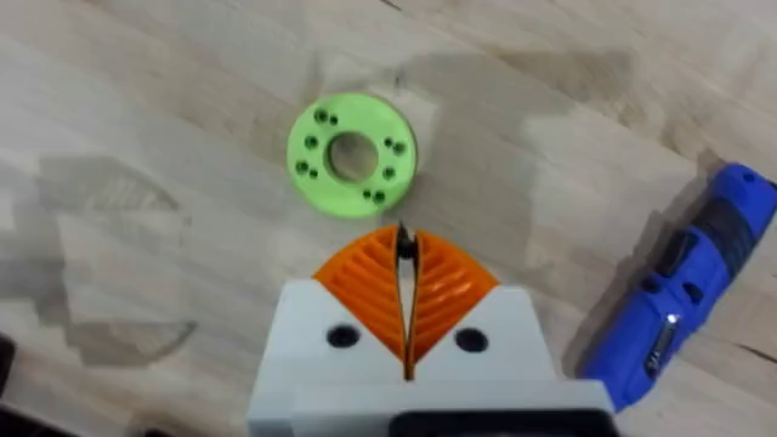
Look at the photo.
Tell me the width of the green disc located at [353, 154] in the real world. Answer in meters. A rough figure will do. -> 0.09 meters
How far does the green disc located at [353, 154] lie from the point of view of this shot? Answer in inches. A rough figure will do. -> 13 inches
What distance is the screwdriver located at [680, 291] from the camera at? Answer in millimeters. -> 311 millimeters
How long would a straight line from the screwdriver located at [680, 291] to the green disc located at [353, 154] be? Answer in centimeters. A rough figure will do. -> 25 centimeters
